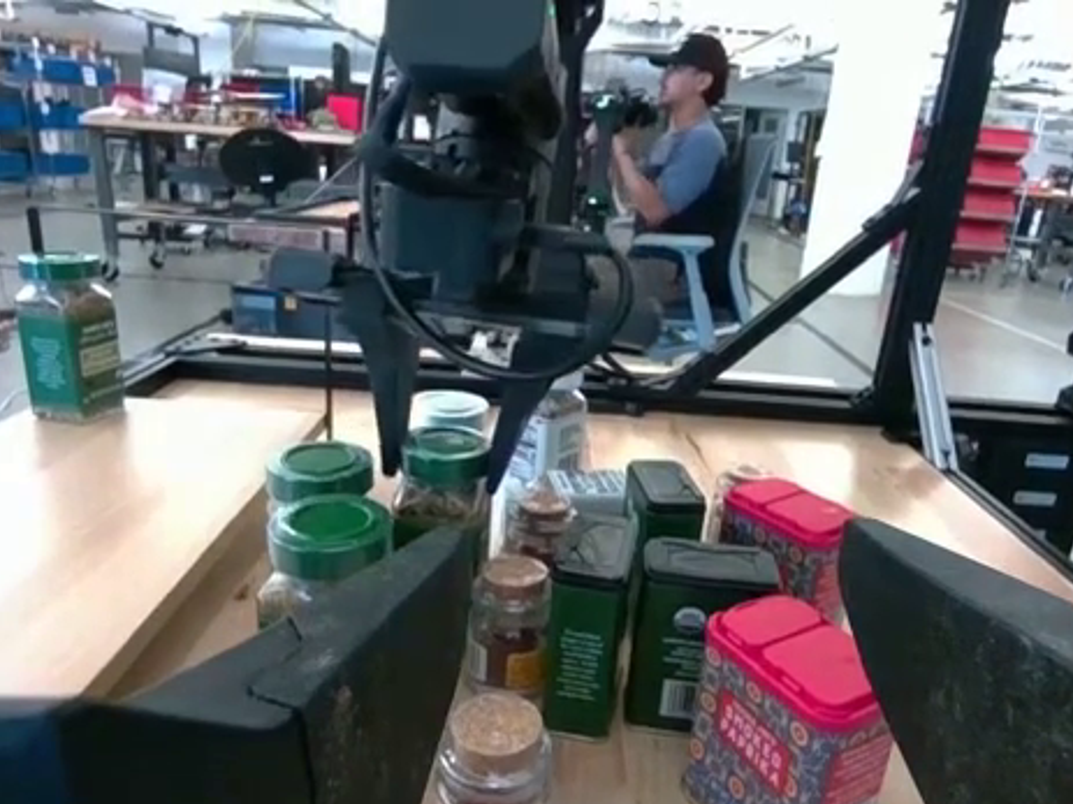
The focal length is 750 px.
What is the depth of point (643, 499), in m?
0.387
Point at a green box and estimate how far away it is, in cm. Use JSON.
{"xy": [705, 578], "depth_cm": 31.3}
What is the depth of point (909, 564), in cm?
8.8
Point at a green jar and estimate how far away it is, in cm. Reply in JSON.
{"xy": [443, 478], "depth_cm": 34.8}
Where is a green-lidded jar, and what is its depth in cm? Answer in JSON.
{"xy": [61, 302], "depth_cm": 46.2}
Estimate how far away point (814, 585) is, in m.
0.367
